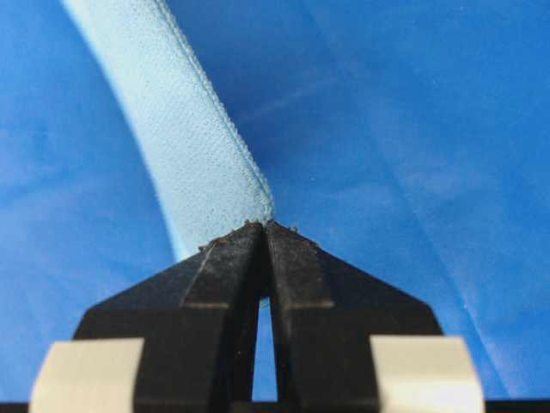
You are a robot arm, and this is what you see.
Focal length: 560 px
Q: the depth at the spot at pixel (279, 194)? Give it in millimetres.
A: approximately 334 millimetres
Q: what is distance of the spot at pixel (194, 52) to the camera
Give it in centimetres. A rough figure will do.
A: approximately 34 centimetres
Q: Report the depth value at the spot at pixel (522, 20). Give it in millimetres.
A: approximately 354 millimetres
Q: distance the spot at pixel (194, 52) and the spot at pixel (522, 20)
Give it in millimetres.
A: approximately 208 millimetres
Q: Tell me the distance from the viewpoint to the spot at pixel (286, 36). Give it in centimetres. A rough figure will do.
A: approximately 35 centimetres
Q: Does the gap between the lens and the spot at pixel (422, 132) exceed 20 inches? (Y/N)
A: N
